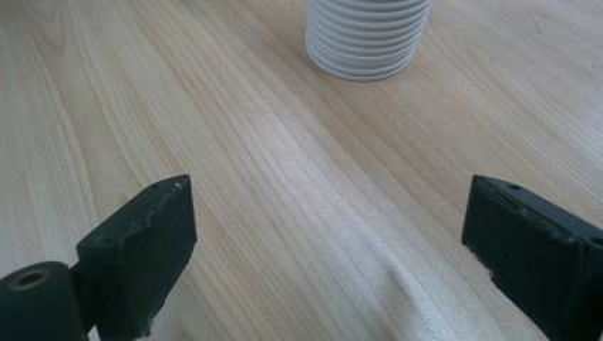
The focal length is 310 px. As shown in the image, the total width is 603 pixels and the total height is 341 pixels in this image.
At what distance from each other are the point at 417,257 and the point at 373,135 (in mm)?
69

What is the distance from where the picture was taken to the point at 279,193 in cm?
15.5

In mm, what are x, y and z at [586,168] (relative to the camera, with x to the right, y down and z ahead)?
(148, -1, 159)

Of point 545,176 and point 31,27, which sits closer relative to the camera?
point 545,176

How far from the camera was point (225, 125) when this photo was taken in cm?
17.8

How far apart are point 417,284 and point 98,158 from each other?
174mm

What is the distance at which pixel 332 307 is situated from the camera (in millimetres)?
129

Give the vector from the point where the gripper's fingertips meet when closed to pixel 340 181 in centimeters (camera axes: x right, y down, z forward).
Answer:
(1.1, -0.1, 4.6)

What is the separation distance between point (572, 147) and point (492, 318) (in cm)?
10.8

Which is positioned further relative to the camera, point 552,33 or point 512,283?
point 552,33

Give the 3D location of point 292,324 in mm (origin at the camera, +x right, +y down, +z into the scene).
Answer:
(-4, 63, 126)

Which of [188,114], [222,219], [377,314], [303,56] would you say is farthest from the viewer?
[303,56]

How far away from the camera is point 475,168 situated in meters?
0.160

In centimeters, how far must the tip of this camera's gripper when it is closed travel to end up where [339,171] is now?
5.0

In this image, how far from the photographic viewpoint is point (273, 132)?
0.573 feet

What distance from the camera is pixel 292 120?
0.587ft

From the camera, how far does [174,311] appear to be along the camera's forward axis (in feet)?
0.422

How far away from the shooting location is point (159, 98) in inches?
7.47

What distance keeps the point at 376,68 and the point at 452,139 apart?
0.061m

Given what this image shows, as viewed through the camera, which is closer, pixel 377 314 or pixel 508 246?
pixel 508 246

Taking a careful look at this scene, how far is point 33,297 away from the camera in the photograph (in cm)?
5.0

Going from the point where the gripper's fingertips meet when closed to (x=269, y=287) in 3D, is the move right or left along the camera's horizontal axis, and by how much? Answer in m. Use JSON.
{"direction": "left", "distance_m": 0.022}

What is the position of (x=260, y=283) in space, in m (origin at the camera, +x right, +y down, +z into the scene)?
(-0.017, 0.049, 0.134)

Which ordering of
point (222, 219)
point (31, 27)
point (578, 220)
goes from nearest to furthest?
point (578, 220)
point (222, 219)
point (31, 27)

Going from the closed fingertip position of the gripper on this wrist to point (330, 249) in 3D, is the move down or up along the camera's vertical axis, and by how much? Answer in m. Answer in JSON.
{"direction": "down", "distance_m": 0.030}

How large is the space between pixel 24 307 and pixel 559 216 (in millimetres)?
103

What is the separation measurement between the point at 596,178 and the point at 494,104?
0.202ft
